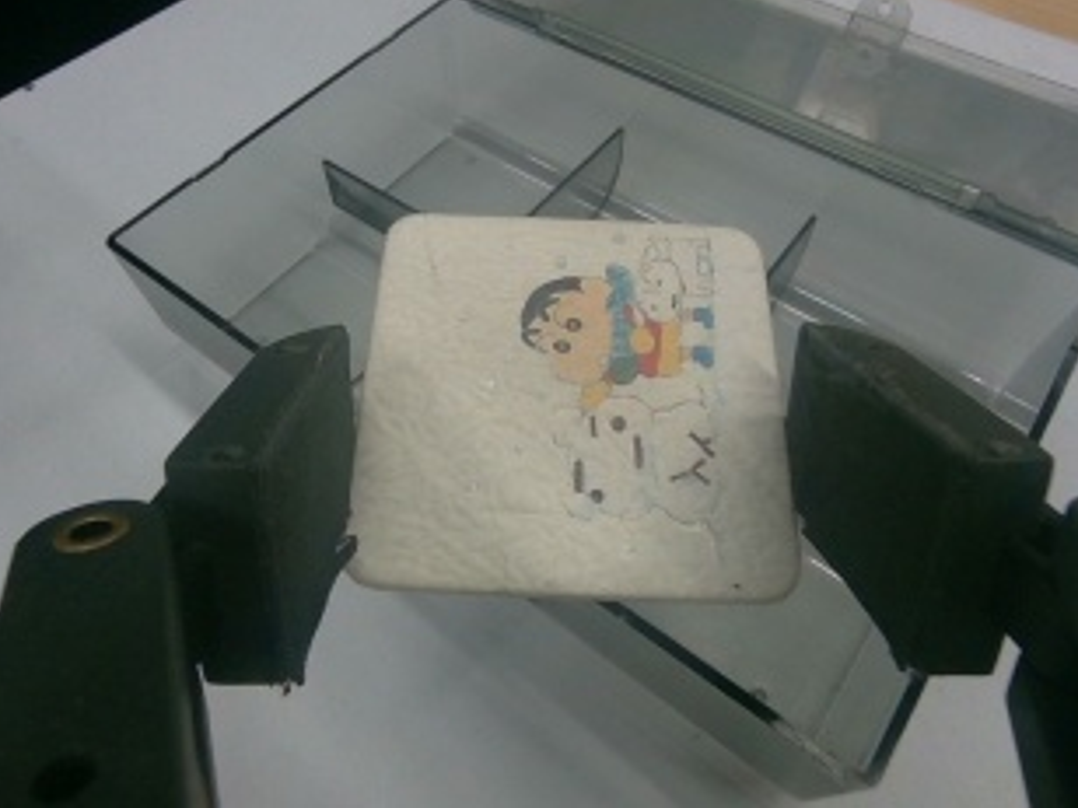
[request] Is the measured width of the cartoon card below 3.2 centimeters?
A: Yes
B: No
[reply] B
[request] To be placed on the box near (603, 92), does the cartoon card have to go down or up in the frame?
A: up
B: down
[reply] A
